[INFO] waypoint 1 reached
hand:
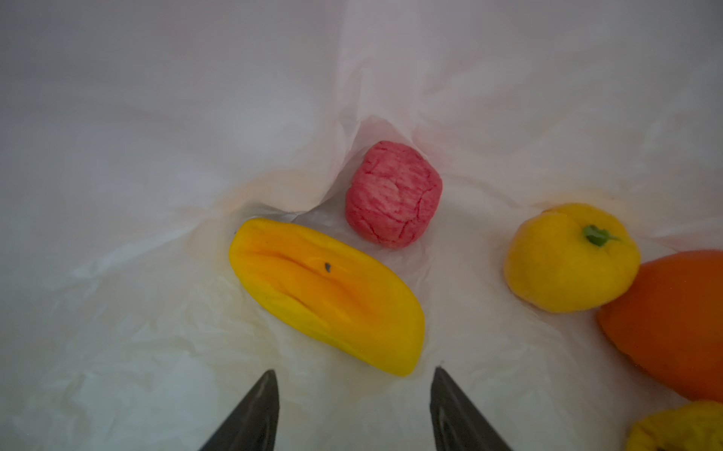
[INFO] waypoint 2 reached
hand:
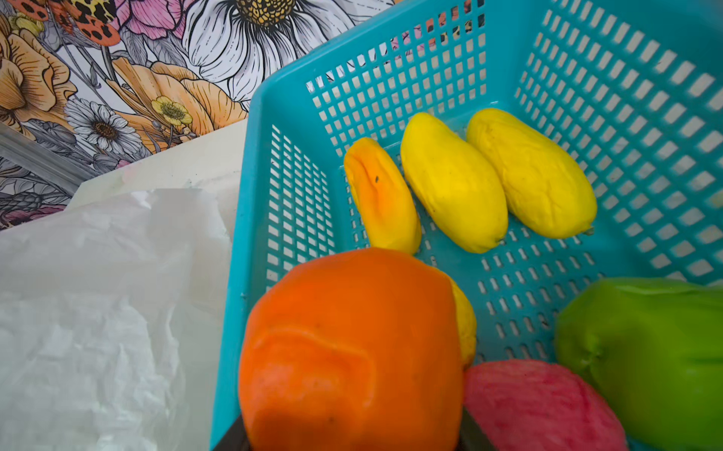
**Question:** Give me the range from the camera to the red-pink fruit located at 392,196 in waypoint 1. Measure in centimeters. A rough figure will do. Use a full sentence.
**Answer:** From the lens, the red-pink fruit located at 392,196 in waypoint 1 is about 16 centimetres away.

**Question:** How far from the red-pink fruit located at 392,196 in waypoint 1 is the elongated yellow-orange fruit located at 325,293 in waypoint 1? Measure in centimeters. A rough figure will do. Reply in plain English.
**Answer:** Straight-line distance, the elongated yellow-orange fruit located at 325,293 in waypoint 1 to the red-pink fruit located at 392,196 in waypoint 1: 7 centimetres.

